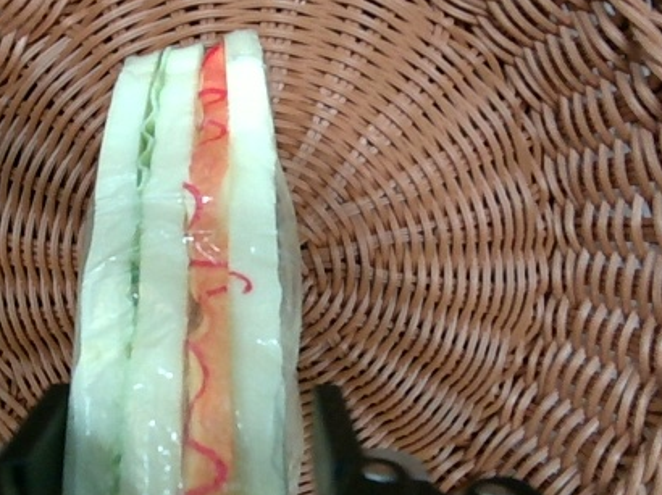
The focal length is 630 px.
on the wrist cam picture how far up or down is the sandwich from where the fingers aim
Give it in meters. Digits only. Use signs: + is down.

-0.027

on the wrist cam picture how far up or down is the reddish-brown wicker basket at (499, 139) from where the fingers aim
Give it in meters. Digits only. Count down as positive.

-0.067

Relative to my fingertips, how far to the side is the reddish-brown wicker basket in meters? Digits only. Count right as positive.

+0.102

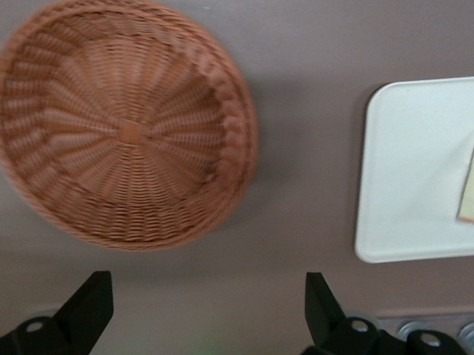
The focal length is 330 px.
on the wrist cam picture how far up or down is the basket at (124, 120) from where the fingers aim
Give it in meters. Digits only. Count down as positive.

-0.075

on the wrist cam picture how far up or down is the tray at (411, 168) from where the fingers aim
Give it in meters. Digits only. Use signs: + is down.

-0.010

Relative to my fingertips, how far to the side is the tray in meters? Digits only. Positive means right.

+0.251

